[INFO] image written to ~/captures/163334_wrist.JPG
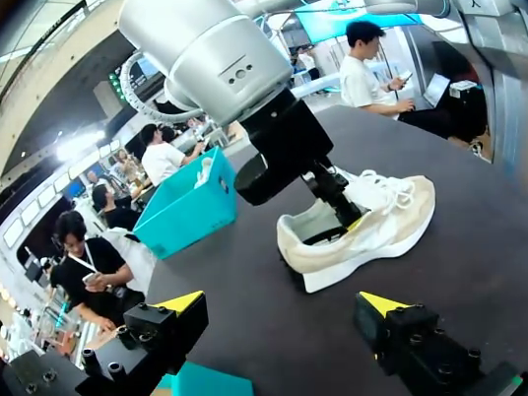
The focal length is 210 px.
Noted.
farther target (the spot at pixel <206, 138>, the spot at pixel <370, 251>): spot at pixel <206, 138>
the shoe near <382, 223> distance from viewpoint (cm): 25
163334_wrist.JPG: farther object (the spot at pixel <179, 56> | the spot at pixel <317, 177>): spot at pixel <317, 177>
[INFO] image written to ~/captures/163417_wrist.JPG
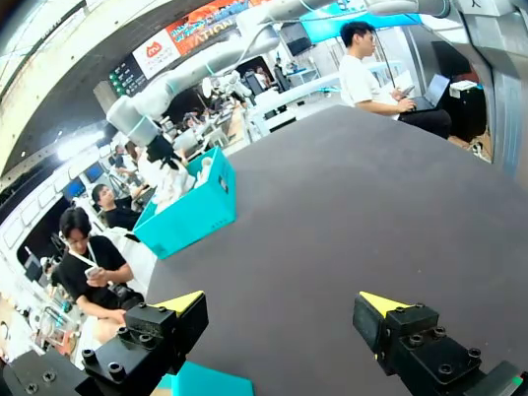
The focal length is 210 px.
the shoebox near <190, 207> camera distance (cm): 53
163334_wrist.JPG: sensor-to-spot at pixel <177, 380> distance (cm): 13
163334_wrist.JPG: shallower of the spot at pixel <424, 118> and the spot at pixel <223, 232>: spot at pixel <223, 232>
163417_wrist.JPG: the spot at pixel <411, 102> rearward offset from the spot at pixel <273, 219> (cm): 51
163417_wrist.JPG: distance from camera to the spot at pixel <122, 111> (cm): 52
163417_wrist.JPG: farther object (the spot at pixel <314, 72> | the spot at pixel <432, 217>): spot at pixel <314, 72>
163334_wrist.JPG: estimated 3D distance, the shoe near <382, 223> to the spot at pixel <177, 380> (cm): 31
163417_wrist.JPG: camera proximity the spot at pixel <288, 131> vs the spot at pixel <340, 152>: spot at pixel <340, 152>
